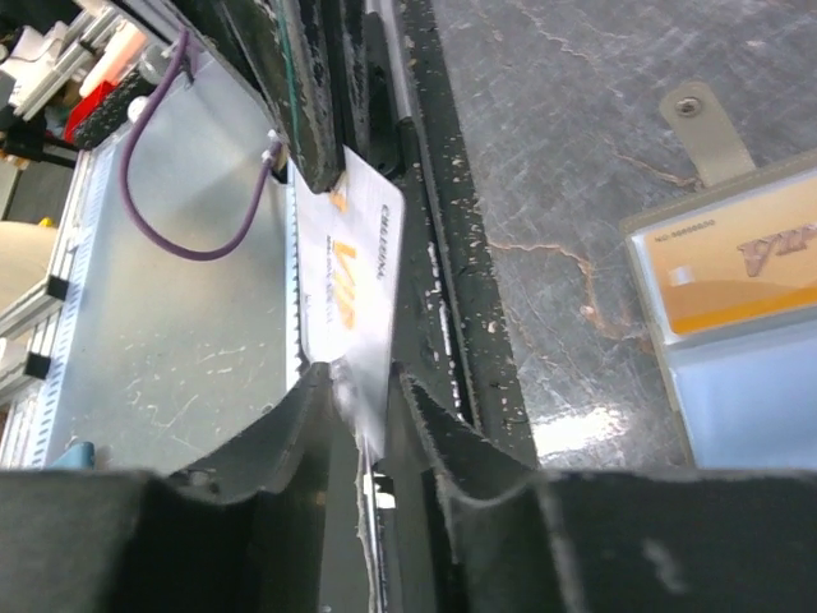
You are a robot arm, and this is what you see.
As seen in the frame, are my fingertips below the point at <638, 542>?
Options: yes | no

no

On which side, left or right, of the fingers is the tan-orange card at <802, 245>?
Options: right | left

right

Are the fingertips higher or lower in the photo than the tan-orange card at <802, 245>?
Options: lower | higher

lower

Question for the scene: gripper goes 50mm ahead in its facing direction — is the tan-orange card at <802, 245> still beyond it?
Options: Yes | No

Yes

